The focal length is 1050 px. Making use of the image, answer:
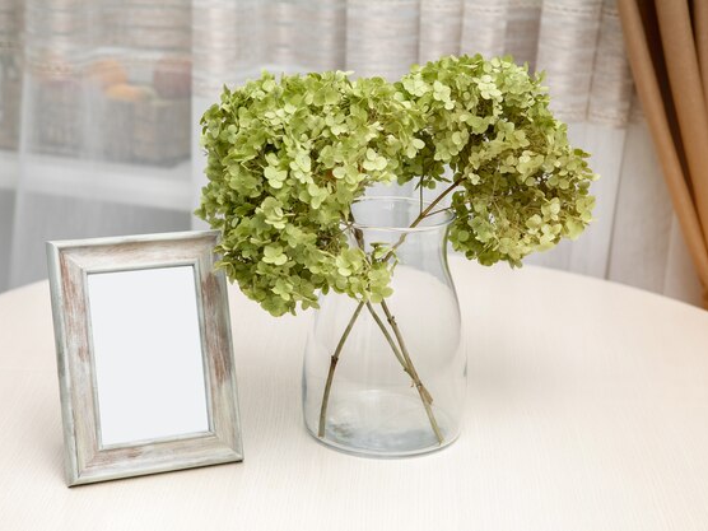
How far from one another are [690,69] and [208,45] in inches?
30.2

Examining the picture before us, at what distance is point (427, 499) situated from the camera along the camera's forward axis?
83cm

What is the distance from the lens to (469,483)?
0.86 metres

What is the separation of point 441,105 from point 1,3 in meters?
1.33

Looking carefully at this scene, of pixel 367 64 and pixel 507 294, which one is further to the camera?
pixel 367 64

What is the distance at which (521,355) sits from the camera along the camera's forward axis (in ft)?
3.74

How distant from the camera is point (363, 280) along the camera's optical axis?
0.80 meters

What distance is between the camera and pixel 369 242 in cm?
85

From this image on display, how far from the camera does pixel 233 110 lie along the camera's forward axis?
2.73ft

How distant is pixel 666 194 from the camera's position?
159 cm

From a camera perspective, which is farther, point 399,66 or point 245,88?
point 399,66

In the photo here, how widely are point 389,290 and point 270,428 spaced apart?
22 centimetres

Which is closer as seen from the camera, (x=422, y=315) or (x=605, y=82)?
(x=422, y=315)

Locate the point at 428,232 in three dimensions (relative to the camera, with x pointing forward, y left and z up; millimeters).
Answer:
(879, -63, 28)

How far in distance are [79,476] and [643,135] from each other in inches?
41.7

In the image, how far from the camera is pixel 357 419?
2.99ft

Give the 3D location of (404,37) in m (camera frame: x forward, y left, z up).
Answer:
(1.64, -0.08, 0.36)

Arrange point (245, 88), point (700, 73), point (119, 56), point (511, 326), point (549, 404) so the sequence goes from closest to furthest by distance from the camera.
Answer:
point (245, 88), point (549, 404), point (511, 326), point (700, 73), point (119, 56)

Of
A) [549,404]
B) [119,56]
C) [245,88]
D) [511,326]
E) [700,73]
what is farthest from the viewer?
[119,56]

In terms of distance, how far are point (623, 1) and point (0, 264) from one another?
4.29 ft

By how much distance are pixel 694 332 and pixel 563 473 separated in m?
0.41

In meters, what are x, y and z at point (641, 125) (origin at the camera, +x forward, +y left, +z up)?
(1.57, -0.43, 0.21)

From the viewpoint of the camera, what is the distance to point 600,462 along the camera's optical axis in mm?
907
